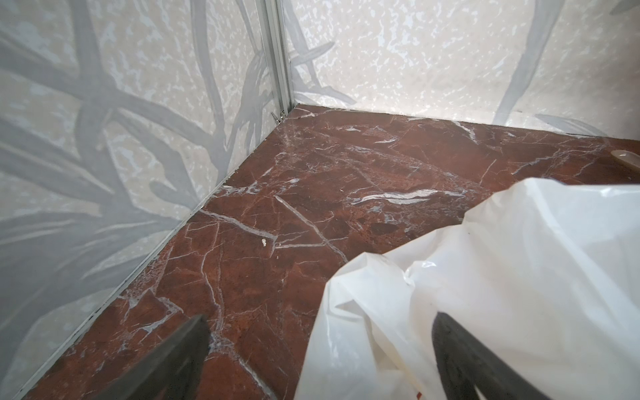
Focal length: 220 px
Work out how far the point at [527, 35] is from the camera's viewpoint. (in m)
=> 0.300 meters
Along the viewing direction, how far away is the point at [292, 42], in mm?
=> 408 millimeters
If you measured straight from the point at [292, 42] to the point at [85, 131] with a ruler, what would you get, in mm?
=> 335 millimeters
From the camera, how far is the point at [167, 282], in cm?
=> 20.5 centimeters
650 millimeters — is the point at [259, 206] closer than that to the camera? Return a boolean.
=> true
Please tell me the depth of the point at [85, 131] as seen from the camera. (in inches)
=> 8.2 inches
